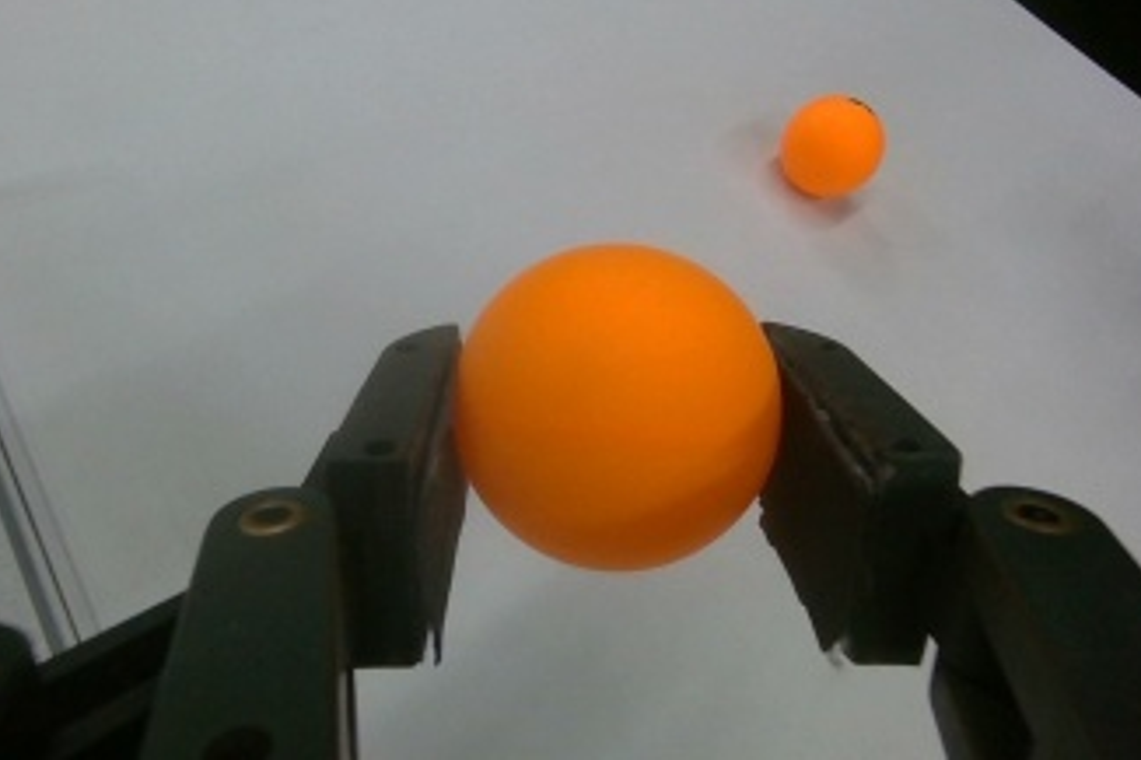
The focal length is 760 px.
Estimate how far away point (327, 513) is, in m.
0.07
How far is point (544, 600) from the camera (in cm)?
19.9
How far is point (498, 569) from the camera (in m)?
0.20
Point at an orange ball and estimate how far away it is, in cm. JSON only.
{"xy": [621, 394], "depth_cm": 6.7}
